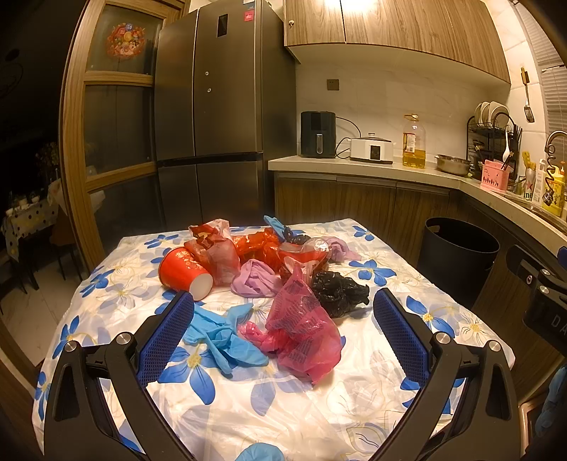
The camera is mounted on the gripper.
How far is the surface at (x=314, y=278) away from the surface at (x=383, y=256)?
11.2in

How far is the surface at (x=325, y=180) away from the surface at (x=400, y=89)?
38.3in

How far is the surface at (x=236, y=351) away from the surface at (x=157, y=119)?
53.1in

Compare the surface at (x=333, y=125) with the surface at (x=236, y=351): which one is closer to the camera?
the surface at (x=236, y=351)

